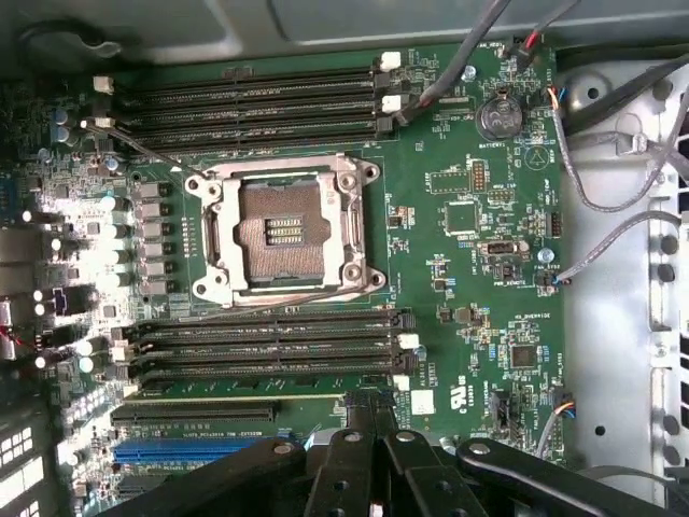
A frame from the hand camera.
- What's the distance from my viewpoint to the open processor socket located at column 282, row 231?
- 22.3 cm
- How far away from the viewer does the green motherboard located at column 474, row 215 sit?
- 21.9 cm
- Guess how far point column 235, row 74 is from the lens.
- 22.0 cm
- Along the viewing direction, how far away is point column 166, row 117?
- 22.3 cm
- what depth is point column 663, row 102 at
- 22.5 cm
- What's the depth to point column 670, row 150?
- 21.3 cm
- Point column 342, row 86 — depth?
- 21.6 cm
